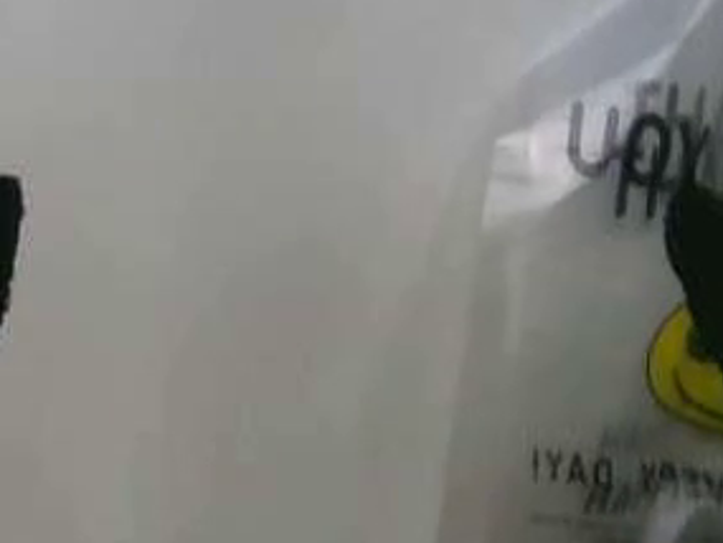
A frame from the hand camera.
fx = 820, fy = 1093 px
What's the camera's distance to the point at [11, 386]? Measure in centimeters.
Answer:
50.4
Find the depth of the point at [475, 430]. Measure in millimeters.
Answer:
462
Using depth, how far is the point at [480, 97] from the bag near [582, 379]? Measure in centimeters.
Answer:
13.0
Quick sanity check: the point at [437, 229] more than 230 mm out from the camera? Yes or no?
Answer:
Yes
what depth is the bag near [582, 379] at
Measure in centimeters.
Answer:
46.9
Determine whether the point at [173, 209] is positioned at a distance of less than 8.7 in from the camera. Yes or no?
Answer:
No
